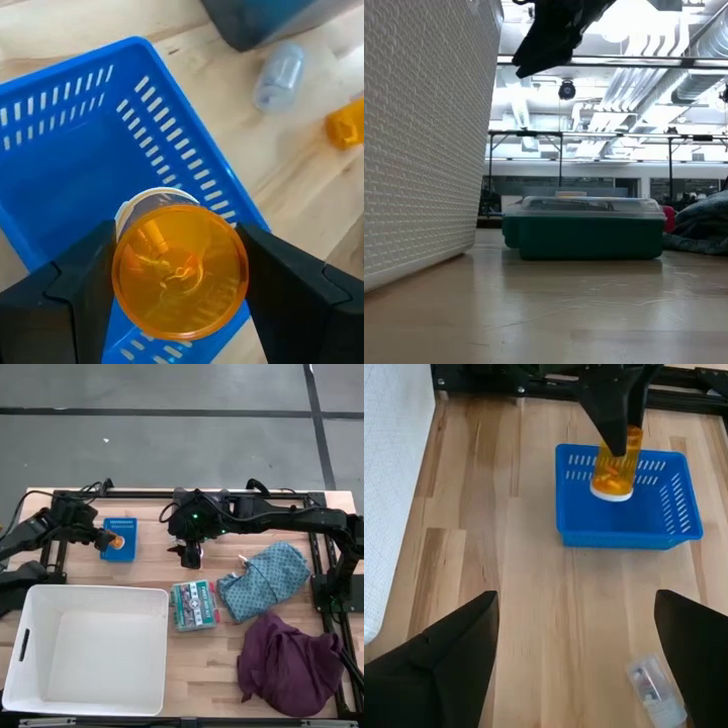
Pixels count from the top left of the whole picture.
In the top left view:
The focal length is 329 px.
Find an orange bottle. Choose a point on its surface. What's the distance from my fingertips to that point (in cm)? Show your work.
Where the fingertips would meet: at (176, 242), depth ≈ 11.0 cm
Orange bottle: at (179, 268), depth ≈ 9.2 cm
Ahead = object depth - fingertip depth = 9.2 - 11.0 = -1.8 cm
Right of the fingertips ≈ -0.1 cm
Down from the fingertips ≈ 0.4 cm
Distance = √(ahead² + right² + down²) = √((-1.8)² + (-0.1)² + 0.4²) = 1.8 cm
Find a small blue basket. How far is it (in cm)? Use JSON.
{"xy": [73, 152], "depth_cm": 20.4}
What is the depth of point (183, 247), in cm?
9.2
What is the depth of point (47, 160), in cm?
19.6
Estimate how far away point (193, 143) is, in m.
0.180
